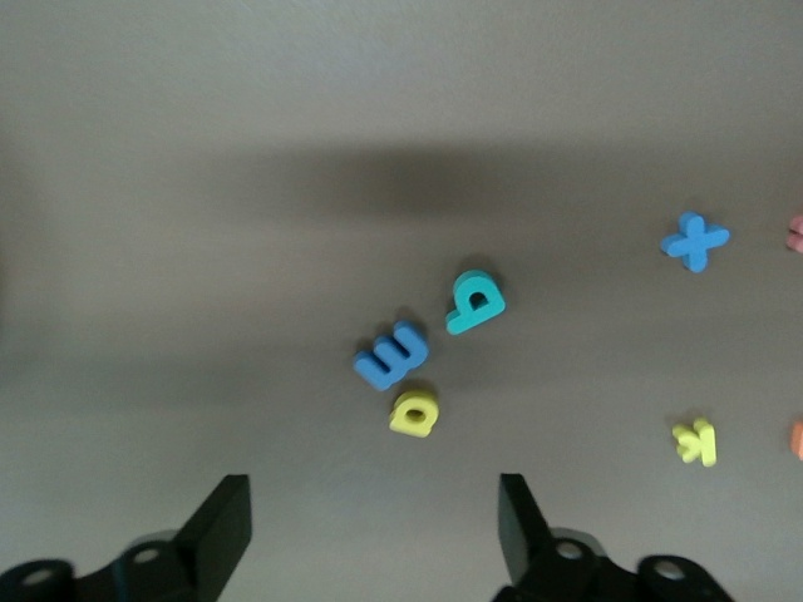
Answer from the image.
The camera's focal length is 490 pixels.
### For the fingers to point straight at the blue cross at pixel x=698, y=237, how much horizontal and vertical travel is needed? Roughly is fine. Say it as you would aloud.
six inches to the right / four inches up

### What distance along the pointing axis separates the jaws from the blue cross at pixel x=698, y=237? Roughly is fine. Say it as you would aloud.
three inches

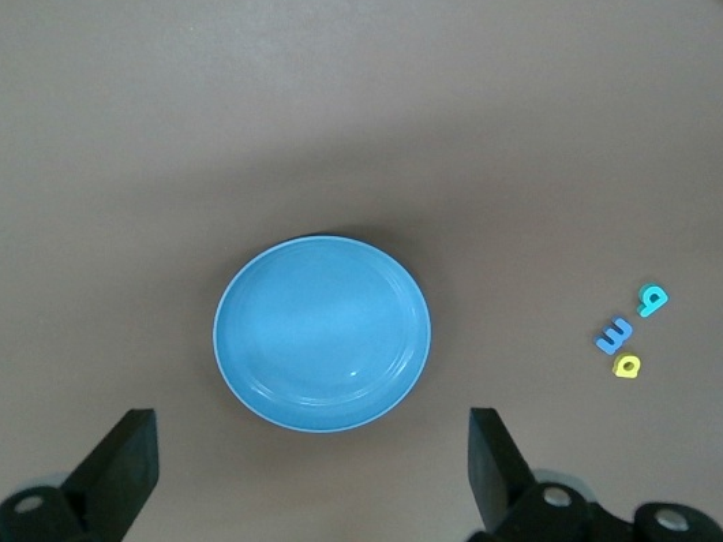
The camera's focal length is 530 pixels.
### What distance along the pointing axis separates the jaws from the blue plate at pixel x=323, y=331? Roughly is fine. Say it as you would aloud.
thirteen inches

